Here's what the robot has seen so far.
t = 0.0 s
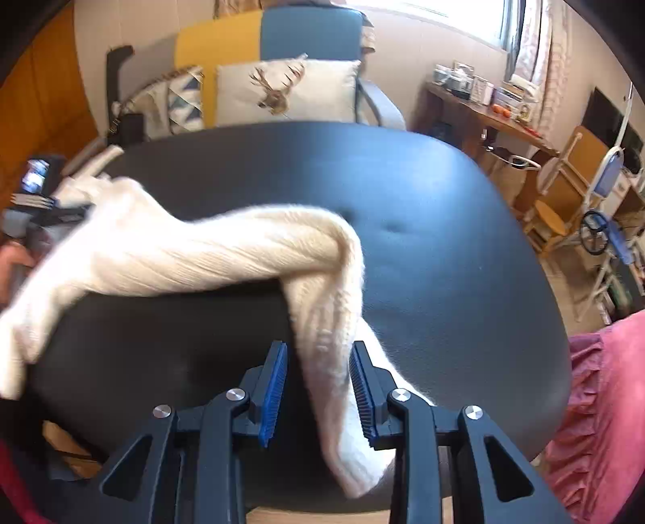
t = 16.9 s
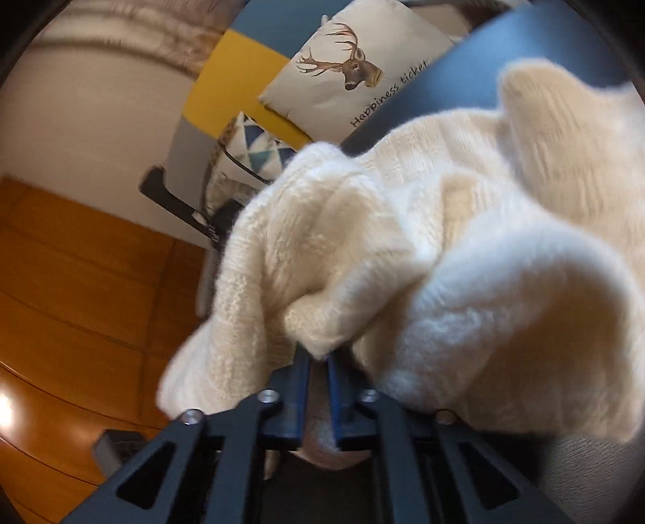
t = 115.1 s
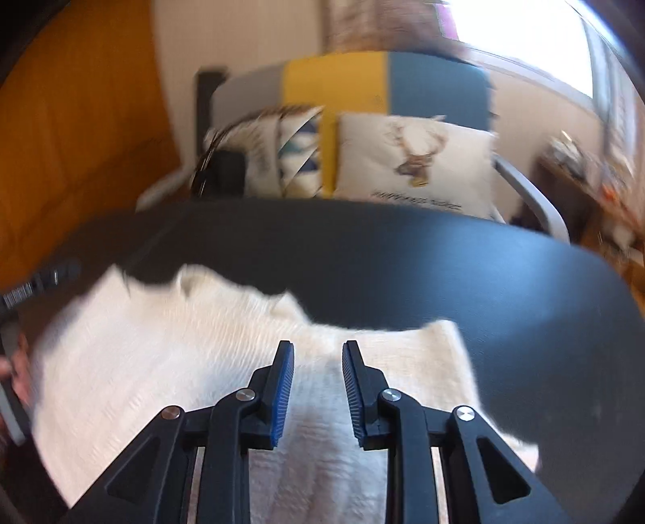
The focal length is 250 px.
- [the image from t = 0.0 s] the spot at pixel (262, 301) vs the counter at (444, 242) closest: the spot at pixel (262, 301)
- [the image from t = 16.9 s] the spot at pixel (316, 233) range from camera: 4.1 inches
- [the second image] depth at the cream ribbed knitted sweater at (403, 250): 3.5 inches
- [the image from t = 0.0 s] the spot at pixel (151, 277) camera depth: 6.5 inches
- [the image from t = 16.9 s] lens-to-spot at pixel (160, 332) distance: 44.1 inches
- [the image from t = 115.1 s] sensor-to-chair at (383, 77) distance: 24.3 inches
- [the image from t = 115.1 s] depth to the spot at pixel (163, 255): 13.2 inches
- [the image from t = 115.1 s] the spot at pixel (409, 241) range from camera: 11.2 inches
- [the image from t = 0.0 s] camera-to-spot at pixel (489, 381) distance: 6.5 inches
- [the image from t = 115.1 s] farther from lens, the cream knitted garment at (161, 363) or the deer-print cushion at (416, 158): the deer-print cushion
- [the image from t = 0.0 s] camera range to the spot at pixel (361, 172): 12.8 inches
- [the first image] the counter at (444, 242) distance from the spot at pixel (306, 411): 8.9 inches
